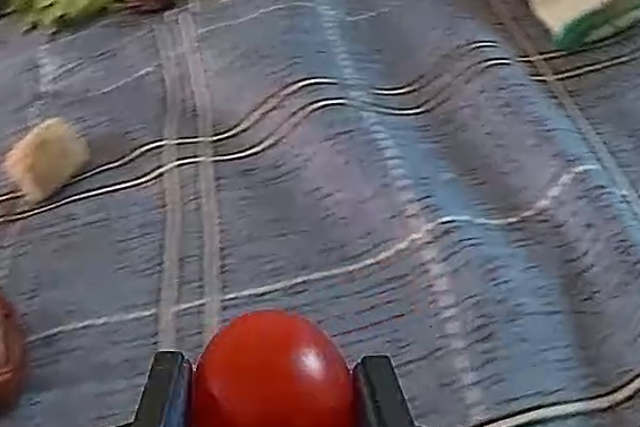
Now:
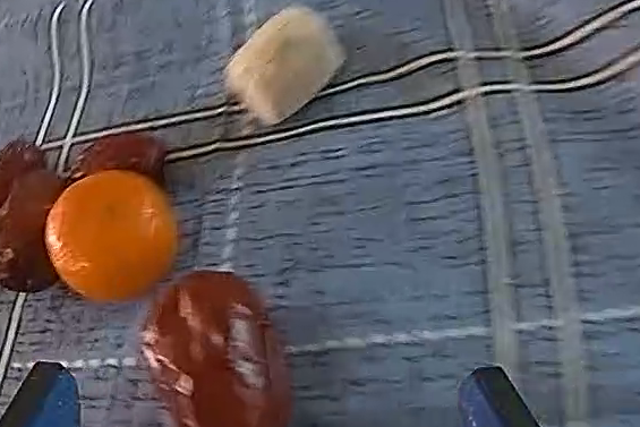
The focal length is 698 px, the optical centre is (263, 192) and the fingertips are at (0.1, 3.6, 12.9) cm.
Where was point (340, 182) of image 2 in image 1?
[75, 234]
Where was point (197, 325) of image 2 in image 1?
out of view
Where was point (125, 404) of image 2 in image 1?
out of view
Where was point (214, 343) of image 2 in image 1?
out of view
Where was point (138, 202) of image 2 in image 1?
out of view
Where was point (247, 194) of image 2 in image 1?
[16, 247]
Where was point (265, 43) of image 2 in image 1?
[28, 143]
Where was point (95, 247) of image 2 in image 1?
out of view
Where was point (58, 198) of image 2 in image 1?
out of view
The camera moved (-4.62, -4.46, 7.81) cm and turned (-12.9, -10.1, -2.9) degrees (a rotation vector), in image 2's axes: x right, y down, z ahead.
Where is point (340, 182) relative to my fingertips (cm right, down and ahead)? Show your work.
Same point in image 1: (75, 234)
Lens distortion: small
Corrected for the turn = (75, 234) rotated by (12.9, 10.1, 2.9) degrees = (203, 70)
Shift in x = 203 - 340 = -137 px
Pixels from centre = 203 - 263 = -60 px
Depth = (focal length * move right - pixels from centre * move ahead) / shift = (698 * (-4.62) - (-60) * 7.81) / (-137) = (-3224.76 - (-468.6)) / (-137) = -2756.16 / (-137) = 20.1 cm
Right of the camera = (x - centre x) * depth / focal length = (340 - 263) * 20.1 / 698 = 2.2 cm
Down from the camera = (y - centre y) * depth / focal length = (182 - 192) * 20.1 / 698 = -0.3 cm
Offset = (right, down, depth) - fingertips = (2.2, -0.3, 20.1) - (0.1, 3.6, 12.9) = (2.1, -3.9, 7.2) cm
Between the fingers? no
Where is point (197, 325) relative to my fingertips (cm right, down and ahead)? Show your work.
Same point in image 1: out of view, so can't triangulate
Estimated depth ≈ 15.0 cm
Right of the camera = (x - centre x) * depth / focal length = (197 - 263) * 15.0 / 698 = -1.4 cm
Down from the camera = (y - centre y) * depth / focal length = (325 - 192) * 15.0 / 698 = 2.9 cm
Offset = (right, down, depth) - fingertips = (-1.4, 2.9, 15.0) - (0.1, 3.6, 12.9) = (-1.5, -0.7, 2.1) cm
Between the fingers? no
